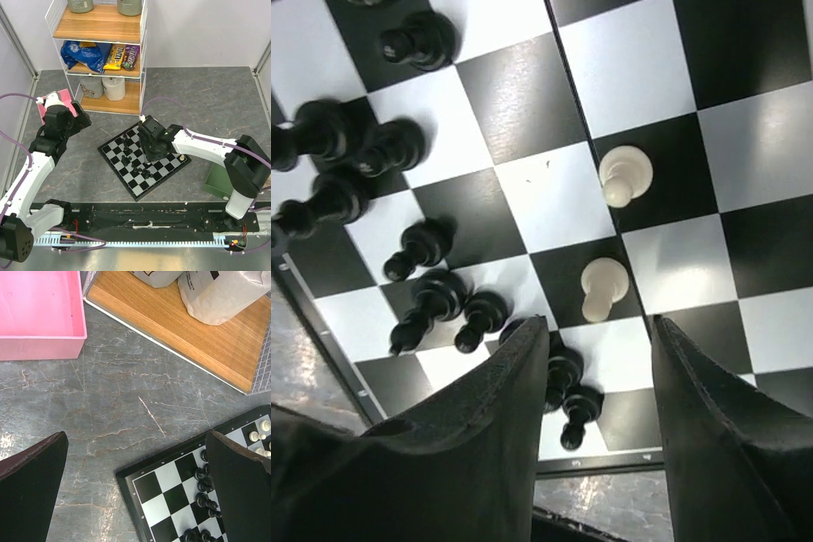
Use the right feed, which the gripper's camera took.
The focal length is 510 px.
Q: What depth does the camera see the spot at (616, 430) at?
Options: 21 centimetres | 2 centimetres | 10 centimetres | 5 centimetres
A: 21 centimetres
Q: From this vantage point, how far off is the spot at (284, 73)?
Options: 43 centimetres | 27 centimetres | 69 centimetres | 17 centimetres
A: 17 centimetres
Q: I wonder if the cream pawn near (602, 287) is further away from the camera than the board near (764, 145).
Options: No | Yes
A: Yes
Q: What's the range from the camera to the spot at (662, 377)?
Options: 3 centimetres | 11 centimetres | 2 centimetres | 6 centimetres
A: 11 centimetres
Q: Is the separation between the spot at (590, 110) and the camera under 20 centimetres?
Options: Yes | No
A: Yes
